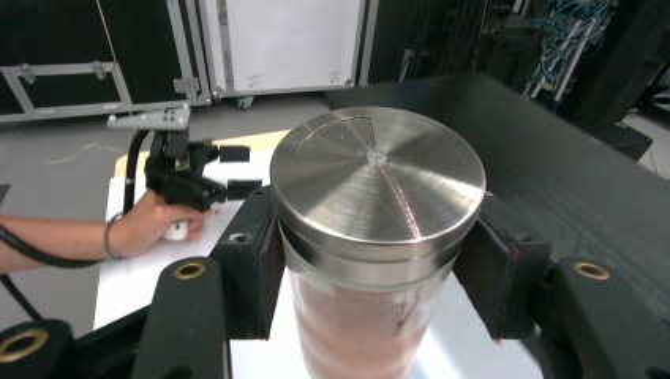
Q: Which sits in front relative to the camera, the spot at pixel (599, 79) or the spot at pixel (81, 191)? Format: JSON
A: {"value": "spot at pixel (81, 191)"}
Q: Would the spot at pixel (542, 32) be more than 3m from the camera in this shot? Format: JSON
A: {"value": false}
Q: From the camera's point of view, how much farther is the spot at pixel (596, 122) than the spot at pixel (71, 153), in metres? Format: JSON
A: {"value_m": 0.45}
